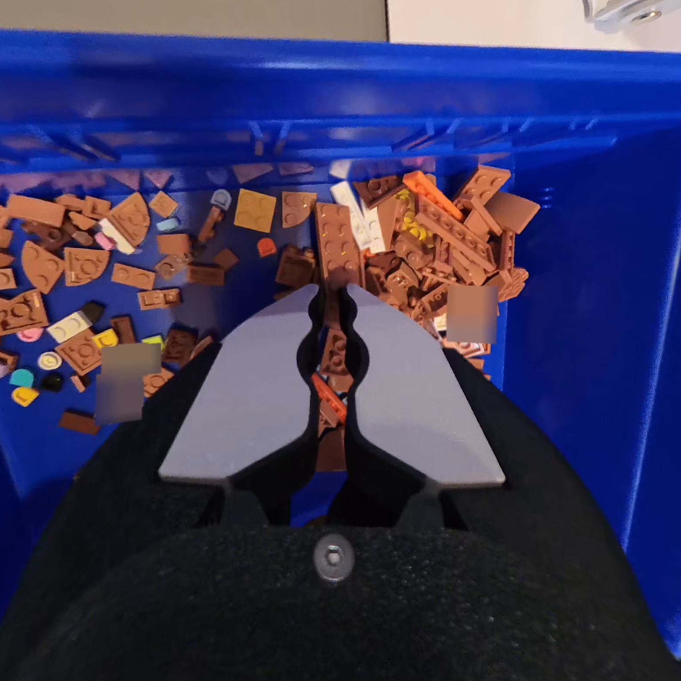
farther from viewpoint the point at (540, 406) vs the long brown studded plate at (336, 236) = The point at (540, 406).
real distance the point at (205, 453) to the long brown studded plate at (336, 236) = 4.1 in.
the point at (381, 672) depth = 1.7 in.
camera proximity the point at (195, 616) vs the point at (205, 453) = The point at (195, 616).
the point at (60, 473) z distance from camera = 6.8 in.
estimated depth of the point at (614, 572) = 2.3 in.
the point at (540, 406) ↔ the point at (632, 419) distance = 1.8 in.
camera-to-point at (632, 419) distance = 6.0 in.
